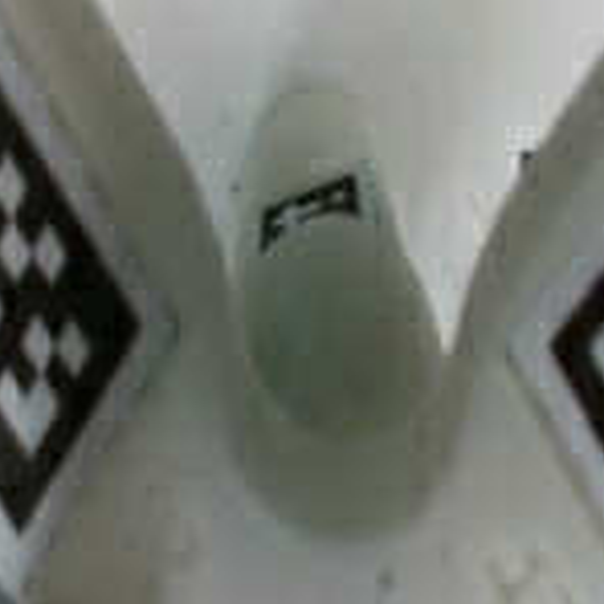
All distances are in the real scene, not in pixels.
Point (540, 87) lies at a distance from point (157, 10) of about 96 millimeters.
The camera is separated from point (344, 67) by 163 millimeters.
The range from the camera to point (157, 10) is 163 millimeters.
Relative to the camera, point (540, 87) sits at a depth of 161 millimeters.
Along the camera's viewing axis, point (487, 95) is 161 millimeters out.
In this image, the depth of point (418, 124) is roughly 163 millimeters.
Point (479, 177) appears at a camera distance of 165 millimeters.
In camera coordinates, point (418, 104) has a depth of 161 millimeters.
